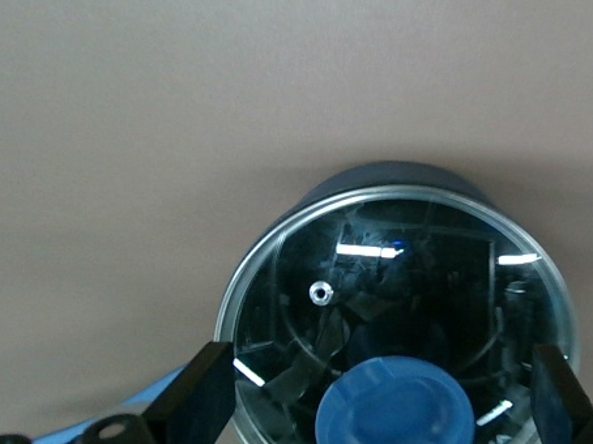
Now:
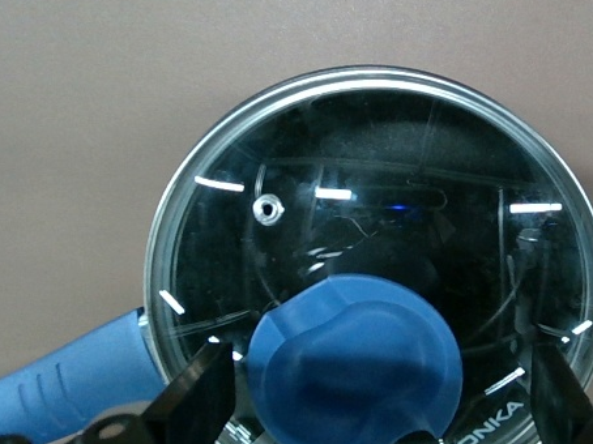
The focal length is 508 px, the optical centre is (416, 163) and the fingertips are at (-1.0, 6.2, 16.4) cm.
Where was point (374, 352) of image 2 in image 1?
[406, 409]
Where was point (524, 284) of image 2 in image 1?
[510, 329]
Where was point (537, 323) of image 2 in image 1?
[521, 362]
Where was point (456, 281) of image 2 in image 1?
[453, 322]
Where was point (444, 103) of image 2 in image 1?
[438, 203]
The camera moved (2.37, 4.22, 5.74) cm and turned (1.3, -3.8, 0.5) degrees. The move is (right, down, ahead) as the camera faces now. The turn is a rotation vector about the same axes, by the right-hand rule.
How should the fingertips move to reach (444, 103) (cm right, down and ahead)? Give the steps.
Same point in image 1: (438, 203)
Lens distortion: small
Corrected for the turn = (438, 203) rotated by (-1.3, 3.8, -0.5) degrees = (472, 215)
Shift in y = 215 − 103 = 112 px
Pixels from centre = 215 − 163 = 52 px
Depth = (focal length × move down − pixels from centre × move ahead) / shift = (508 × 4.22 − 52 × 5.74) / 112 = (2143.76 − 298.48) / 112 = 1845.28 / 112 = 16.5 cm
Right of the camera = (x − centre x) × depth / focal length = (444 − 416) × 16.5 / 508 = 0.9 cm
Down from the camera = (y − centre y) × depth / focal length = (103 − 163) × 16.5 / 508 = -1.9 cm
From the fingertips = (right, down, depth) − fingertips = (0.9, -1.9, 16.5) − (-1.0, 6.2, 16.4) = (1.9, -8.1, 0.1) cm
Would closing now pinch that exact spot? no
